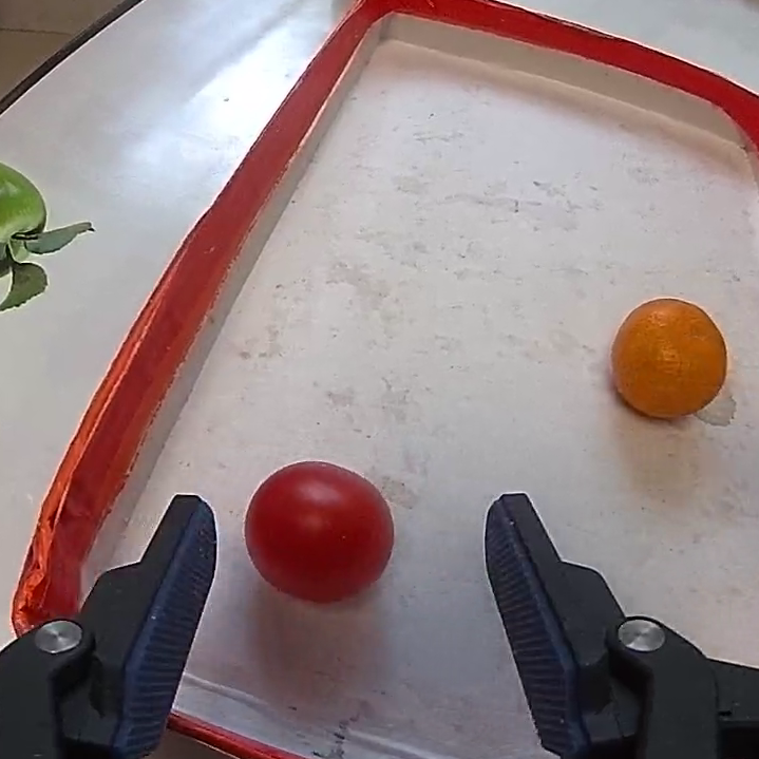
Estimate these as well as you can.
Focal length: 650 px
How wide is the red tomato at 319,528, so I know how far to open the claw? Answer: 0.031 metres
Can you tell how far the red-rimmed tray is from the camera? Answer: 0.176 metres
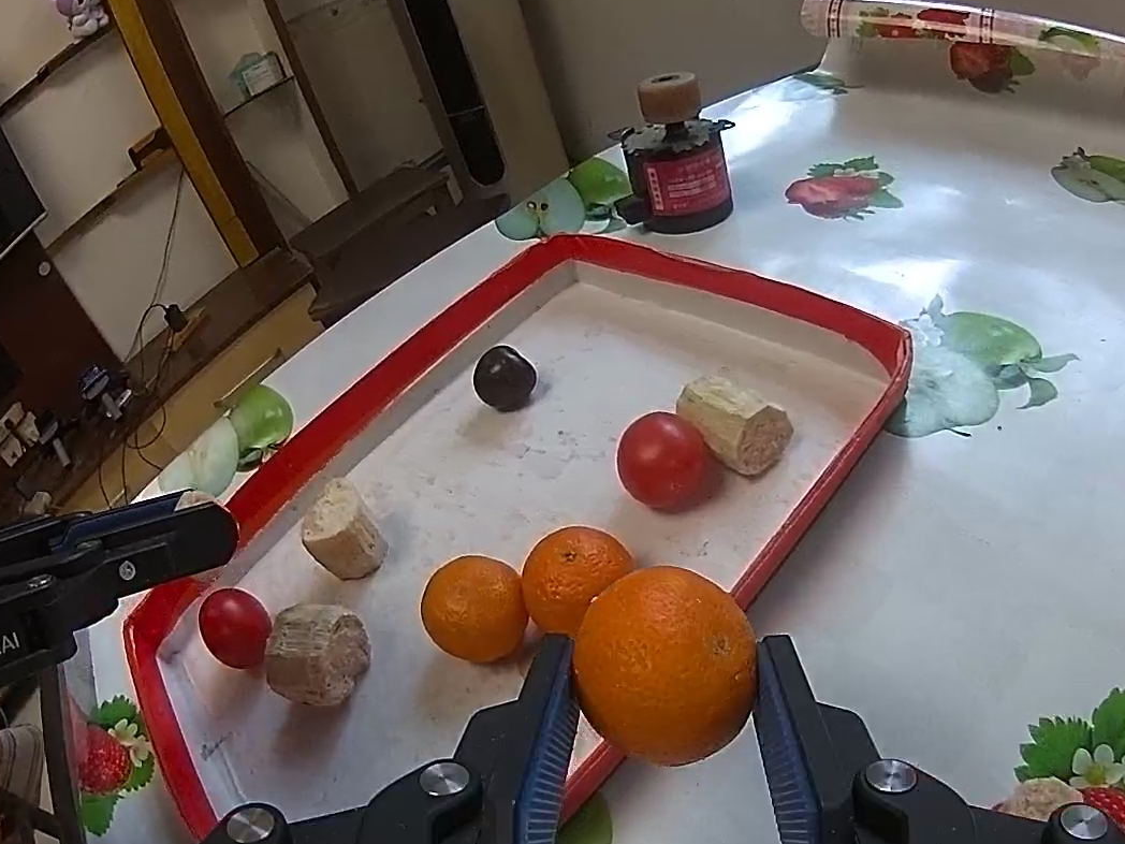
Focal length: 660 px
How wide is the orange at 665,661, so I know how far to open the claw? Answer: 0.031 metres
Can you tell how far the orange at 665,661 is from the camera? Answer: 0.104 metres
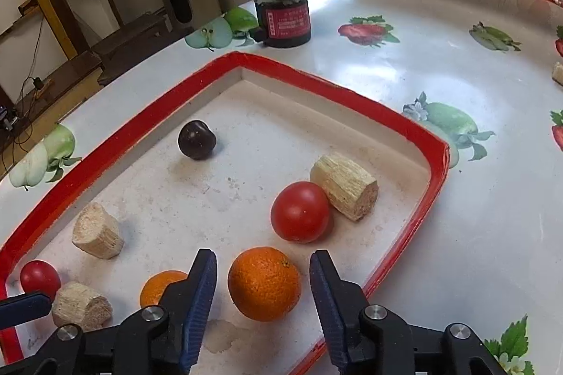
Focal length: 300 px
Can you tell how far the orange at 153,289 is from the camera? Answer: 0.132 metres
